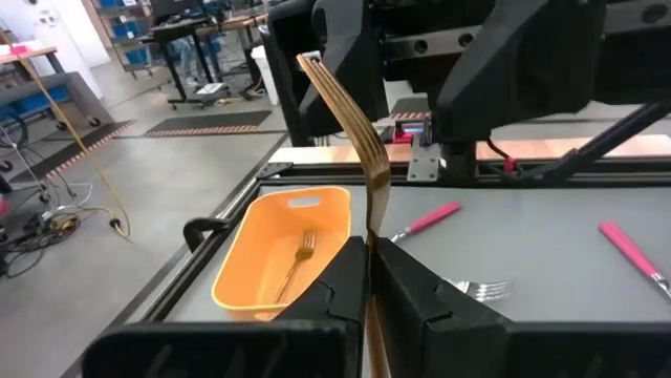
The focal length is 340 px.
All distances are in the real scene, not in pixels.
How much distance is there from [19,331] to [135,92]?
158.51 inches

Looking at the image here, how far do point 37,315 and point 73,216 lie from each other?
927mm

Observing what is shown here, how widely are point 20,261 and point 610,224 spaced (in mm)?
2922

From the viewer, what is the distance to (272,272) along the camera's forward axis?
0.466 m

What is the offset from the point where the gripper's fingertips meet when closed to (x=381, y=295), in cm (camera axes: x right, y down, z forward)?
(0.1, 0.8, -2.2)

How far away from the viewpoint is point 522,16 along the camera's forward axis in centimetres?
10.2

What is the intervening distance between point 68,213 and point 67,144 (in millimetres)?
1890

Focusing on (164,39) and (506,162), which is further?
(164,39)

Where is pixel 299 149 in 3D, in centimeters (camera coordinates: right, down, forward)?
(-8.8, -9.6, 76.9)

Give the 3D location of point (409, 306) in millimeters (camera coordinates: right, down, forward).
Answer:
(14, 22, 66)

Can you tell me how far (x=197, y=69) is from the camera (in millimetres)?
4843

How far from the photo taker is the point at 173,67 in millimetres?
4120

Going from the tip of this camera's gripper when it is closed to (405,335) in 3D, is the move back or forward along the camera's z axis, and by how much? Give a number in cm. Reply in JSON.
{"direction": "back", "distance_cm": 4.0}

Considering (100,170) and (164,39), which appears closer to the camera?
(100,170)

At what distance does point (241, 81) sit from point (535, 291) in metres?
4.925

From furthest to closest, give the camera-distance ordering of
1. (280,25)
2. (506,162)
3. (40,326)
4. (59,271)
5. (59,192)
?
(59,192) > (59,271) > (40,326) > (506,162) > (280,25)

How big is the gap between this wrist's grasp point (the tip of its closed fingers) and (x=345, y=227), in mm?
379

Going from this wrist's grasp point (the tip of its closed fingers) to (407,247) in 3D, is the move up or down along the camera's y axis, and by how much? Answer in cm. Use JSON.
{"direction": "down", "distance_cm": 5.7}

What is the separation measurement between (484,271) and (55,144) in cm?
492.6

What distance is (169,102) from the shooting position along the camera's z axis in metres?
4.587

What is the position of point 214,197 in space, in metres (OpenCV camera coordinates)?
(-0.886, 0.041, 2.424)

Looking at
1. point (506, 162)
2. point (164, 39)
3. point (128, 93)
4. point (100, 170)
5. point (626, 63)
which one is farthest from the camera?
point (128, 93)

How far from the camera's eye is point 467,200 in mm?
529

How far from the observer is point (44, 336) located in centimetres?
157.6

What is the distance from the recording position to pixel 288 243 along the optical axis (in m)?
0.510

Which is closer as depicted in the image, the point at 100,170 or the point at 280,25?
the point at 280,25

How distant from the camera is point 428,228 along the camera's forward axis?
0.494m
